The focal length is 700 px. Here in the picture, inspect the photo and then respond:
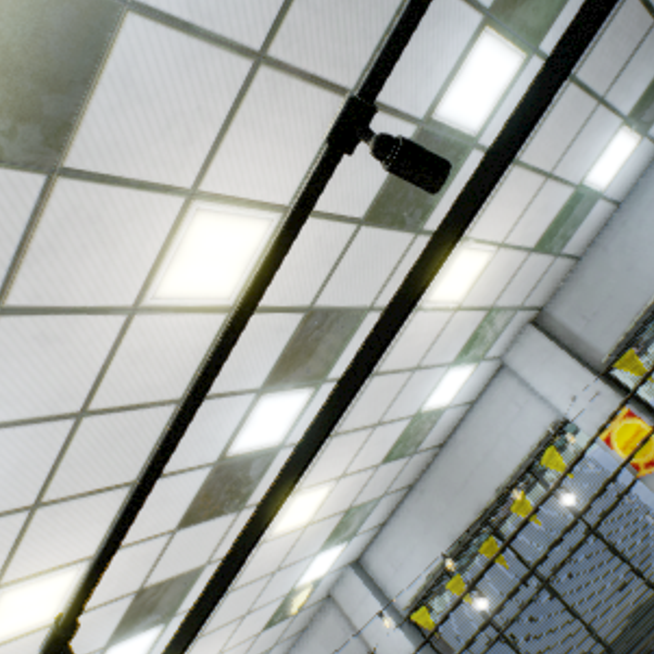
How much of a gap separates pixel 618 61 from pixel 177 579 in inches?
273

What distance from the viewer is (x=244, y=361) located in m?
5.69

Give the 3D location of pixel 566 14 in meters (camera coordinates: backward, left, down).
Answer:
(-5.40, -1.93, -2.54)

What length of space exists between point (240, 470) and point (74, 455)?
219 cm

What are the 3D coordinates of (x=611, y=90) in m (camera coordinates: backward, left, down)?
(-6.86, -2.88, -2.42)

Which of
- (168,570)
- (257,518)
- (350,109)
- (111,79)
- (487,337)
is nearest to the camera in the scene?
(350,109)

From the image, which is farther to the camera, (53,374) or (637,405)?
(637,405)

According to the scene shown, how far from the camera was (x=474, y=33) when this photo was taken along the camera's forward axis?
15.8 ft

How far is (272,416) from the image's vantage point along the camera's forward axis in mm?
6650

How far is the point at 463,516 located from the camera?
35.8 feet

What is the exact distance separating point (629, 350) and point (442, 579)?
186 inches

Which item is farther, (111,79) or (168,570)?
(168,570)

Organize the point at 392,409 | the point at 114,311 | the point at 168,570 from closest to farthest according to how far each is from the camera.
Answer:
the point at 114,311, the point at 168,570, the point at 392,409

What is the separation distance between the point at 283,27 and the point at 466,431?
8.19 metres

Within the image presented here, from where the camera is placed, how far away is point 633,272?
364 inches

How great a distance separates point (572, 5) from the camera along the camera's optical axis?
17.7 ft

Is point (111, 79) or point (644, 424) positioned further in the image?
point (644, 424)

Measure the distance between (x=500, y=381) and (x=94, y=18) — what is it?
8595mm

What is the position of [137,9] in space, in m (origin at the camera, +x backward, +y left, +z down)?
(-3.06, 0.87, -1.47)

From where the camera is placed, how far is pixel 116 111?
11.0ft

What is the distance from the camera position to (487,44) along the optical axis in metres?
4.99

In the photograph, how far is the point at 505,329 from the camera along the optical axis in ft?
31.1

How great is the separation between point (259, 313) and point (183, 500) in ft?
7.31
